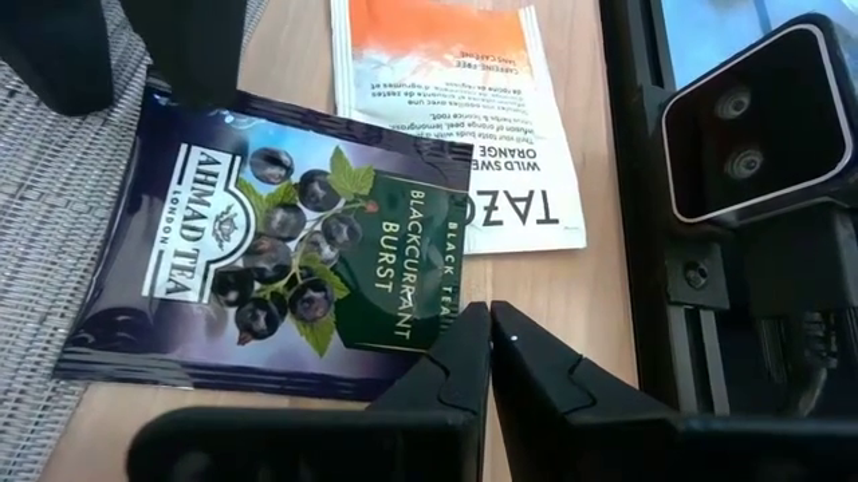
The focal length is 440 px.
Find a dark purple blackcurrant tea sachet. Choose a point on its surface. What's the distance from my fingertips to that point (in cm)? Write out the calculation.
Where the fingertips would meet: pixel (473, 321), depth: about 11.0 cm
Dark purple blackcurrant tea sachet: pixel (233, 293), depth: about 10.1 cm
Forward = object depth - fingertip depth = 10.1 - 11.0 = -0.9 cm
Right of the fingertips: about -5.6 cm
Down from the fingertips: about -0.8 cm
Straight-line distance = sqrt(forward^2 + right^2 + down^2) = sqrt((-0.9)^2 + (-5.6)^2 + (-0.8)^2) = 5.7 cm
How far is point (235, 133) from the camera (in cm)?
11.0
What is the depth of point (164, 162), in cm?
10.4
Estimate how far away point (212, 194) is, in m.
0.105
